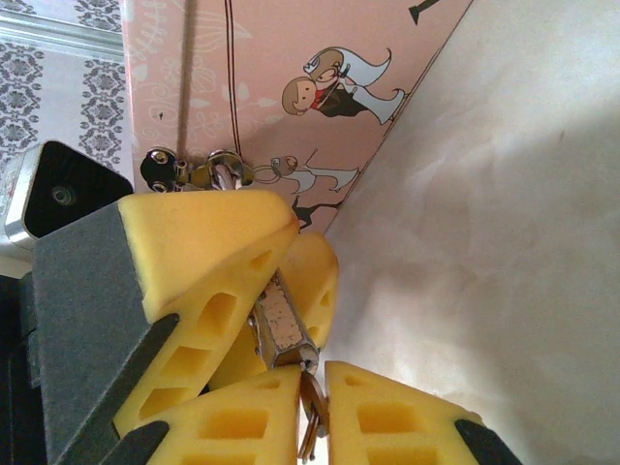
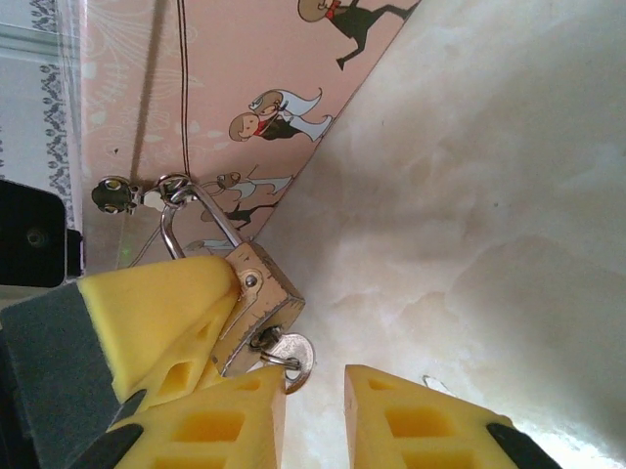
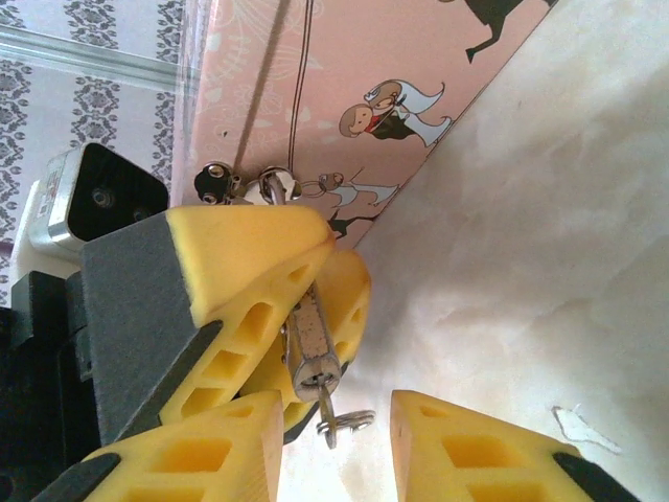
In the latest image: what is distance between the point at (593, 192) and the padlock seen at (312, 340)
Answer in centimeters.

8 cm

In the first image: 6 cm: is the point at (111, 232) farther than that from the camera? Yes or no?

Yes

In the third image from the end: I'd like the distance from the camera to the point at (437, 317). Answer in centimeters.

11 cm

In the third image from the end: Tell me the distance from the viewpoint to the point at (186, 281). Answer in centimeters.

7 cm

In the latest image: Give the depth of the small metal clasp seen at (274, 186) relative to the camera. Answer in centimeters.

15 cm

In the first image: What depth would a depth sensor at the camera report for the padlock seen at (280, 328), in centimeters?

9 cm

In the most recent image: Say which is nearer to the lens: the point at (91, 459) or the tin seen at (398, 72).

The point at (91, 459)

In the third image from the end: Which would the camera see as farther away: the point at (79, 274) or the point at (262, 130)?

The point at (262, 130)

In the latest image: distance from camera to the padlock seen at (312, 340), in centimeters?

11 cm

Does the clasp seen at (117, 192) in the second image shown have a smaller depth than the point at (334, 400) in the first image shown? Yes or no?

No

